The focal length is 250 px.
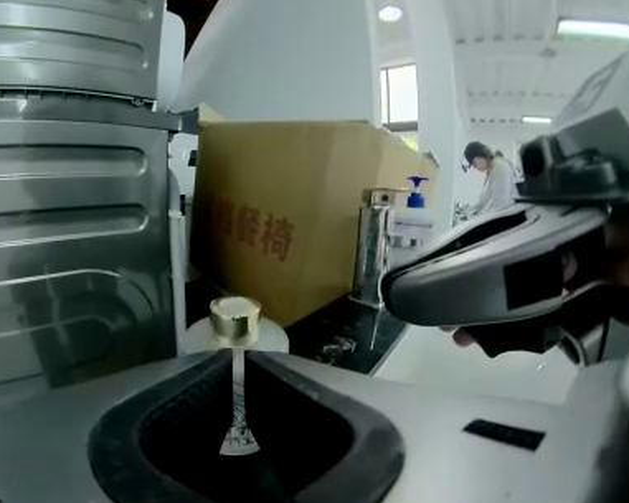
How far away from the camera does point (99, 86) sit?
22.2 cm

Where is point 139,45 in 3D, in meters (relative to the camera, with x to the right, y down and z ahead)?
(-0.253, -0.334, 0.251)

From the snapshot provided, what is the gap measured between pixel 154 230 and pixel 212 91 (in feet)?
4.67

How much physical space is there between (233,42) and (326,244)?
1479mm

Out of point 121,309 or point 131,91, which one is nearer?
point 131,91

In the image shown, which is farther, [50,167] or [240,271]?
[240,271]

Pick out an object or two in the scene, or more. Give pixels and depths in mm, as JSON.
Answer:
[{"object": "ribbed metal appliance", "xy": [17, 144], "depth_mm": 150}, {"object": "cardboard box", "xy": [283, 235], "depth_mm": 488}]

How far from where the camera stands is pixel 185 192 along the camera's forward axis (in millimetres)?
988

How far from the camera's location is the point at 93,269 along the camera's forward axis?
0.912 ft

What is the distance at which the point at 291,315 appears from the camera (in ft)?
1.68

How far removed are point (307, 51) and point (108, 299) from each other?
122.5 centimetres

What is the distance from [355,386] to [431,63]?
1.97 metres

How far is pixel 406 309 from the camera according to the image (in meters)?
0.12

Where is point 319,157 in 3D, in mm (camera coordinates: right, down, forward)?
(14, -164, 428)

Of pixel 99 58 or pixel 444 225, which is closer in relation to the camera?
pixel 99 58

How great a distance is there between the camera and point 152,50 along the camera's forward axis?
0.27m

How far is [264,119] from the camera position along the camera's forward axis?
3.780ft

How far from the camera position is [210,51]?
1.25 metres
